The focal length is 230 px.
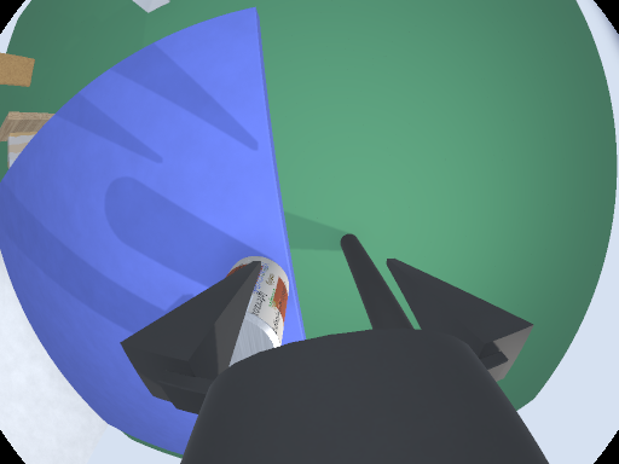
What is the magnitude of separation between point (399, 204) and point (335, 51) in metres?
0.815

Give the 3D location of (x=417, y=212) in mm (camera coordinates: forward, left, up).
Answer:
(1061, -546, 101)

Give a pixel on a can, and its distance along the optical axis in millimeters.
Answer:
[262,309], 169 millimeters

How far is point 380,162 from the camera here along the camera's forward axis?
3.263 ft

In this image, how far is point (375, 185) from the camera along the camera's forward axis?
40.36 inches

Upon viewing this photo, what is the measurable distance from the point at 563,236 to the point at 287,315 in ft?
8.018

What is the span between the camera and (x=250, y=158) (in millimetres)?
227

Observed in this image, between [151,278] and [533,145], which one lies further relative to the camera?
[533,145]

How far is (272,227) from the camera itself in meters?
0.248

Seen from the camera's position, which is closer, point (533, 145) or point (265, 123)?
point (265, 123)

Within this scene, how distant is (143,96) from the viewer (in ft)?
0.650

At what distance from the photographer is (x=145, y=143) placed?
216mm

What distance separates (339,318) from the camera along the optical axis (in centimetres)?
123.2

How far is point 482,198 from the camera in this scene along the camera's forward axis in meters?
1.038

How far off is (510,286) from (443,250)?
0.845 metres

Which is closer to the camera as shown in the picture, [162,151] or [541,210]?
[162,151]

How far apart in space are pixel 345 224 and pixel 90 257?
0.985 m

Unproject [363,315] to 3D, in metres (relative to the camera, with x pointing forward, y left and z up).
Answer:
(1.230, -0.310, -0.484)
